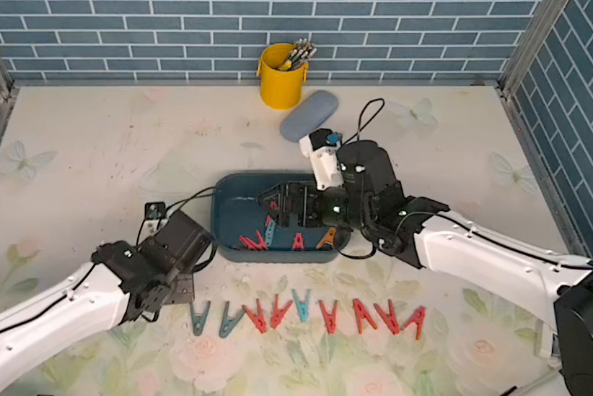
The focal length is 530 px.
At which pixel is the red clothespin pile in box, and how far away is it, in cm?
(299, 240), 96.1 cm
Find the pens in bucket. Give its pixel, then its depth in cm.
(303, 50), 105.7 cm
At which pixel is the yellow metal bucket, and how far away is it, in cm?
(282, 89), 117.0 cm
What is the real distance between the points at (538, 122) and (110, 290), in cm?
102.9
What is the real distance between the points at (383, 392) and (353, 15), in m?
0.715
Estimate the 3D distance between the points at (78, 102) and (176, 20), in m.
0.292
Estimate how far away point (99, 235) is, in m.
0.992
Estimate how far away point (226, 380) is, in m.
0.825
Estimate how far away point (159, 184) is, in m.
1.055
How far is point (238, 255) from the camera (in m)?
0.948
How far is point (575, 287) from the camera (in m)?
0.479
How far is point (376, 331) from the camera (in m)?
0.877
